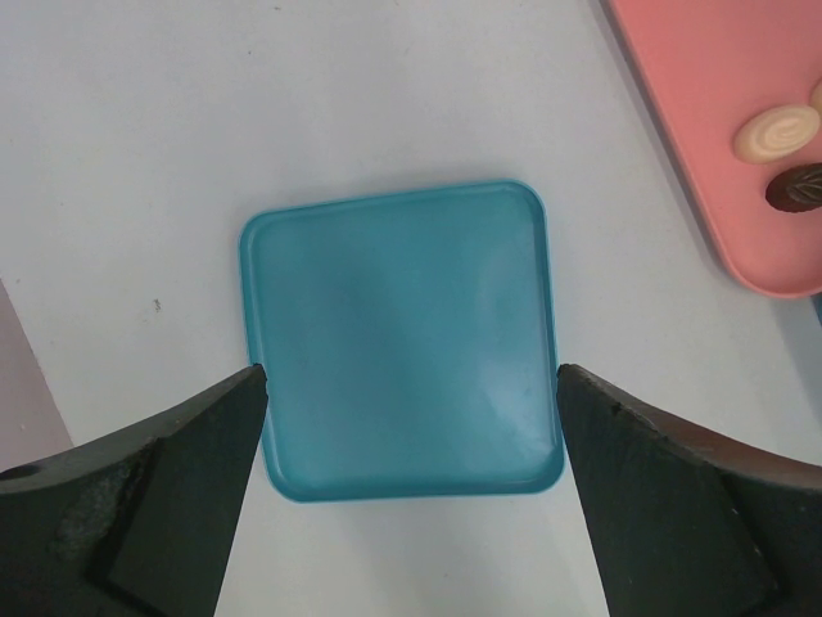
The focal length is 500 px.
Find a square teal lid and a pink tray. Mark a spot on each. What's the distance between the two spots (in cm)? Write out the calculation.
Square teal lid: pixel (401, 320), depth ≈ 30.6 cm
Pink tray: pixel (717, 61), depth ≈ 26.7 cm
Offset in the image plane ≈ 22.1 cm
Depth offset = 30.6 - 26.7 = 3.9 cm
Total distance = √(offset in the image plane² + depth offset²) = √(22.1² + 3.9²) = 22.4 cm
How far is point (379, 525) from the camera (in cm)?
32.3
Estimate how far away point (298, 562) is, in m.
0.333
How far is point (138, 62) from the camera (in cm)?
31.0
